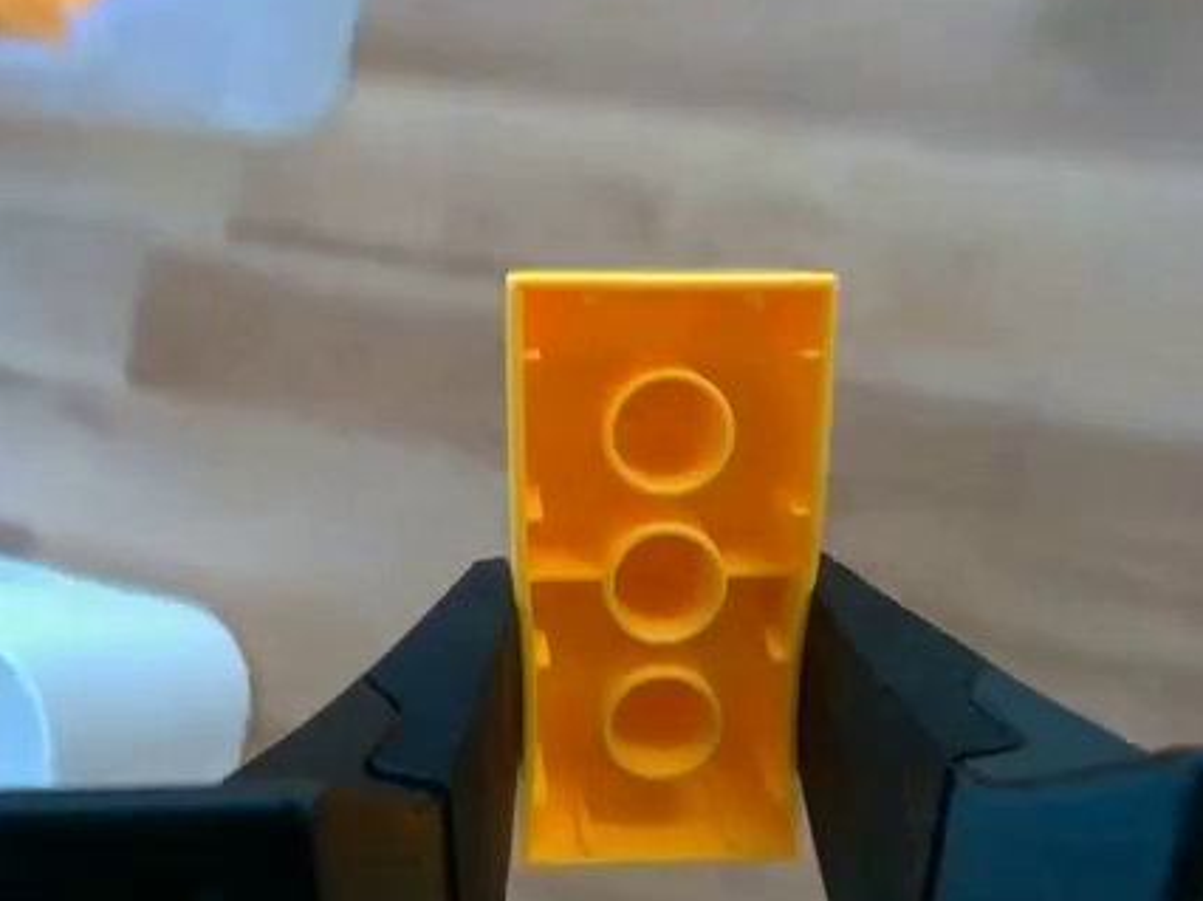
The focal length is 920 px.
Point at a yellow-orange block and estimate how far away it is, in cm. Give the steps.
Pixel: (667, 362)
Opposite edges: (673, 275), (673, 860)
Size in the image = 860 - 275 = 585 px
Real size ≈ 6.1 cm
Depth = focal length * real size / size in the image = 920 * 6.1 / 585 = 9.6 cm
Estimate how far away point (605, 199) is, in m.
0.230
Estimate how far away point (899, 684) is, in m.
0.072
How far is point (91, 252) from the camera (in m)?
0.259
